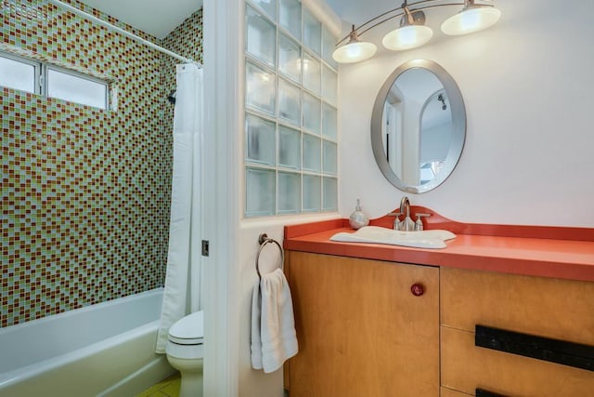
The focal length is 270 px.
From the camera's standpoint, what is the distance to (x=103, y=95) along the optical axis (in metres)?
2.29

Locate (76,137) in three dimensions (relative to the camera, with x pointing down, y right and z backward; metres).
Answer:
(-0.46, -1.64, -2.01)

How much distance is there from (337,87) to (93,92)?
1992 millimetres

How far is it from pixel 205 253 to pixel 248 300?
0.26 metres

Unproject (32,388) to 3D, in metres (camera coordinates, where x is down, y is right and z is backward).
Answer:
(0.84, -1.17, -1.19)

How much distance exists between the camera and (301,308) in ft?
4.10

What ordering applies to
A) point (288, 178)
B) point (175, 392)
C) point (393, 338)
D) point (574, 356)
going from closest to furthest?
point (574, 356), point (393, 338), point (288, 178), point (175, 392)

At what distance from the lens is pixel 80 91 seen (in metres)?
2.14

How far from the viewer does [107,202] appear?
2.18 metres

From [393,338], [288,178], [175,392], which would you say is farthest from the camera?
[175,392]

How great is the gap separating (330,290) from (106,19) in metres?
2.71

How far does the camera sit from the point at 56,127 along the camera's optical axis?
191cm

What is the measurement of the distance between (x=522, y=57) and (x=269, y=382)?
194 cm

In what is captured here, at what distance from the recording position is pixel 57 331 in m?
1.81

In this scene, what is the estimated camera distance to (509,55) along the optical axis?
1330 mm

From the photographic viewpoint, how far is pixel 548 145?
1259 mm

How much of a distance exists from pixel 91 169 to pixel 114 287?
38.0 inches

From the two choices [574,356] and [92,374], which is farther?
[92,374]

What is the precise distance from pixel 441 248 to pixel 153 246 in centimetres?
242

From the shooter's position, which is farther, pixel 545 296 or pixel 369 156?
pixel 369 156

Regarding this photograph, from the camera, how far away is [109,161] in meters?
2.20

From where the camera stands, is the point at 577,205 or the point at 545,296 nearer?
the point at 545,296

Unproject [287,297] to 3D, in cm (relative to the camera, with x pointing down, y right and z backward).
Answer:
(43, -4, -117)
